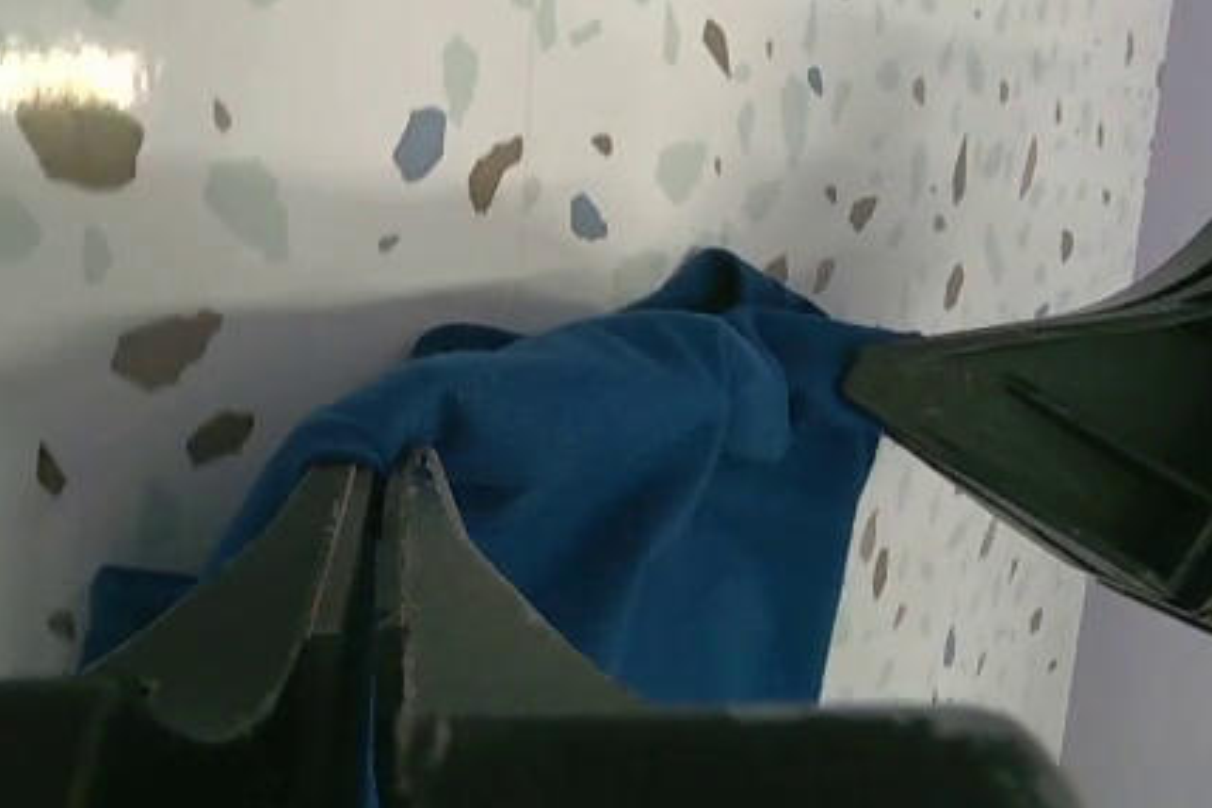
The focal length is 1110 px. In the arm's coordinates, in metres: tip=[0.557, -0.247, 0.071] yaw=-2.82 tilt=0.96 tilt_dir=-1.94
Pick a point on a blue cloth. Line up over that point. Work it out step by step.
Blue cloth: pixel (659, 459)
Where the gripper would land: (177, 384)
Gap right in the image ≈ 0.085 m
Gap up in the image ≈ -0.022 m
Image right, in the arm's axes = (cos(yaw), sin(yaw)) = (cos(-2.82), sin(-2.82)) = (-0.949, -0.316)
Image up, in the arm's axes = (-sin(yaw), cos(yaw)) = (0.316, -0.949)
Move = gap right * image right + gap up * image up = 0.085 * (-0.949, -0.316) + (-0.022) * (0.316, -0.949) = (-0.088, -0.006) m
Target = tip + move = (0.557, -0.247) + (-0.088, -0.006) = (0.469, -0.253) m
Distance to move = sqrt((-0.088)^2 + (-0.006)^2) = 0.088 m
Lined up before moving (within 0.02 m)? 0.088 >= 0.02, so no
